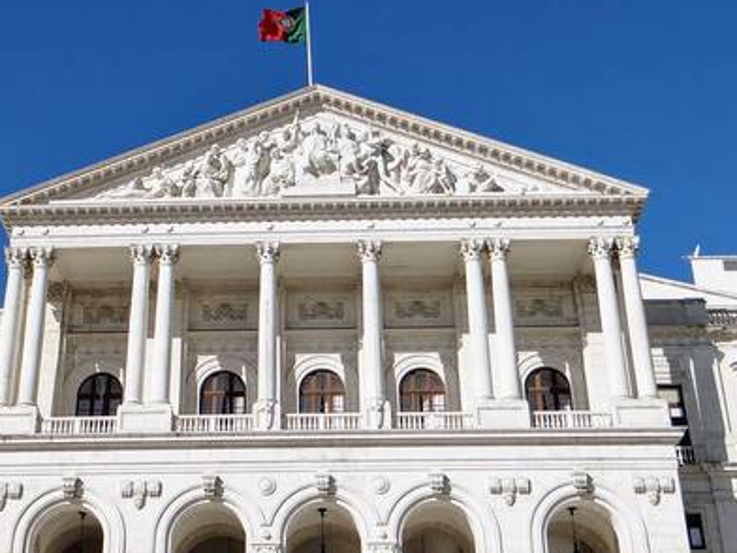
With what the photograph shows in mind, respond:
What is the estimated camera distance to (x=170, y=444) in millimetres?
37403

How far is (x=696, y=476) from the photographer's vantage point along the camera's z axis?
42.8m

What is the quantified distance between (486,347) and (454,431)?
3519 mm

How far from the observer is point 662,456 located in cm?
3761

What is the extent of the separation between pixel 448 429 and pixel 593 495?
4.81m

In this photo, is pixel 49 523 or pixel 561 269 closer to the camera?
pixel 49 523

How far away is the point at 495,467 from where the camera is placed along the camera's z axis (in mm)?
37267

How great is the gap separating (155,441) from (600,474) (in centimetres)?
1383

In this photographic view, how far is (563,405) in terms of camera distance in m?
42.8

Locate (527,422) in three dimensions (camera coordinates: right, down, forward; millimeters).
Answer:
(5003, 4595, 38173)

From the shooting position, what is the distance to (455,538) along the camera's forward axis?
1581 inches

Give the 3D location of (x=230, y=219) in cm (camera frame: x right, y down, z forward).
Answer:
(-478, -198, 4150)

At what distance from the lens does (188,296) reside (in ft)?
143

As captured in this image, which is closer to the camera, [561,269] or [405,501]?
[405,501]

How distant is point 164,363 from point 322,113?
1109 centimetres

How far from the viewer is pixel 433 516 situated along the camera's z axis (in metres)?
37.8

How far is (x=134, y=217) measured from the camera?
41.5m

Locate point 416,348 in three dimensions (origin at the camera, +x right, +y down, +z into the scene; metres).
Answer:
(1.71, 2.59, 43.20)

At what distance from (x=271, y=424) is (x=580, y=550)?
11781 millimetres

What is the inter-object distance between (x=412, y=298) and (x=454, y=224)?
3.75 m
